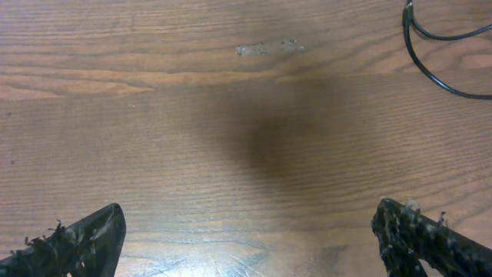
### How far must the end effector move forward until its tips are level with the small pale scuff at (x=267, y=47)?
Roughly 24.8 cm ahead of the tips.

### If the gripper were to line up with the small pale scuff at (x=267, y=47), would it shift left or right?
From what I can see, right.

